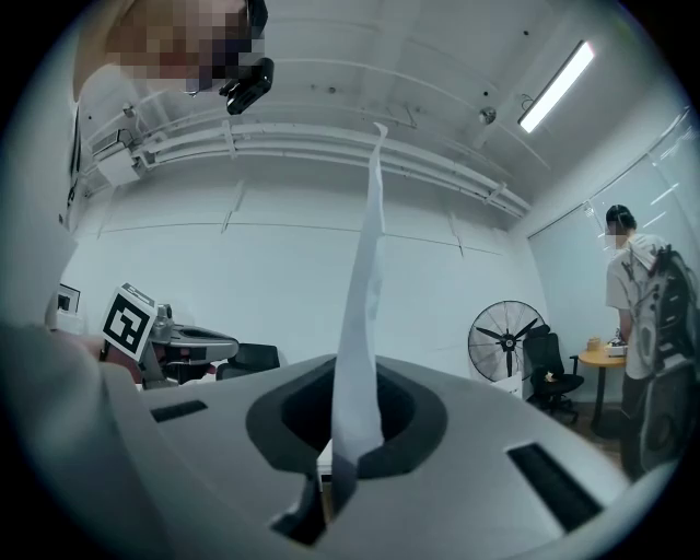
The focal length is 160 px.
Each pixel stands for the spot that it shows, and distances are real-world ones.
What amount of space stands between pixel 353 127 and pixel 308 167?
70.0cm

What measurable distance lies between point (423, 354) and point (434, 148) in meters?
2.39

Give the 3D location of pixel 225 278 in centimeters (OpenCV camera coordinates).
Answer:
(-104.5, 1.6, 118.0)

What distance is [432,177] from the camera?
152.2 centimetres

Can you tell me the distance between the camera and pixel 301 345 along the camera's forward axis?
3.759ft

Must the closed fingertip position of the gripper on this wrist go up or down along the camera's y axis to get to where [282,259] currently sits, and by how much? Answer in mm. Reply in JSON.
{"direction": "up", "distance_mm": 193}

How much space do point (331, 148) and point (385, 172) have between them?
0.96m

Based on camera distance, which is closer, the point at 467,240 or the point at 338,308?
the point at 338,308

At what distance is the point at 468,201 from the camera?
7.066 ft

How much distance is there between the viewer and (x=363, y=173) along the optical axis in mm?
1883

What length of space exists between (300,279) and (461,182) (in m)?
1.97

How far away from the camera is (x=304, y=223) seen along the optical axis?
4.817ft

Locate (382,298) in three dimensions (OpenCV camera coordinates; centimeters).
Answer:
(25.9, 18.4, 137.9)

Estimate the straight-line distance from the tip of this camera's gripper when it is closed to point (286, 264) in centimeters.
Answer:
133.5

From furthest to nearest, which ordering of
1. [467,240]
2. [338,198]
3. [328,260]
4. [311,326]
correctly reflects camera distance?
[467,240]
[338,198]
[328,260]
[311,326]

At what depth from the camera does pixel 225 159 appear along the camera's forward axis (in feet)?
5.22

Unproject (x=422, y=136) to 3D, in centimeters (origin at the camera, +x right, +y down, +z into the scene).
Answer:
(85.0, -168.0, 153.4)

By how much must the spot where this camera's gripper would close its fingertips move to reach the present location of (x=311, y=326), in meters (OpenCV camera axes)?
(-0.300, 0.327, 1.096)

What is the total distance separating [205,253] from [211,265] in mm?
159

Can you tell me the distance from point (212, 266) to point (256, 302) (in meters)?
0.55

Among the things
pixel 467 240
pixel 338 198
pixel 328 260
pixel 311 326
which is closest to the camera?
pixel 311 326

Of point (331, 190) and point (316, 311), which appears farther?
point (331, 190)

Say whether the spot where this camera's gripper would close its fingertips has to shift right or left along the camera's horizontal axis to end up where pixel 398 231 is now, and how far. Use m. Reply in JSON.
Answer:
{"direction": "right", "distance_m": 0.494}

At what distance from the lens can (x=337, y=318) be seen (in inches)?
49.52

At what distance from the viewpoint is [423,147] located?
5.503 ft

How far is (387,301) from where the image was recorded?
1.38 metres

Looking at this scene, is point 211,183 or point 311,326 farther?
point 211,183
